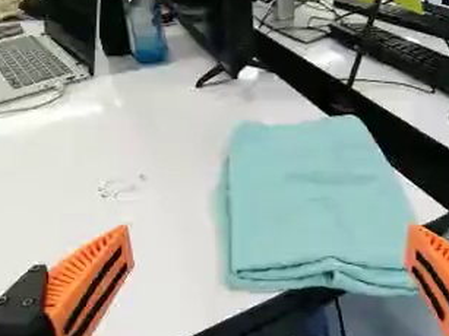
the folded green towel span across (centimetres) = 21.4
the open laptop depth estimate (centimetres) = 66.4
the white table depth from viewpoint (centimetres) = 36.5
line length the folded green towel to the white table (centimetres) = 33.2
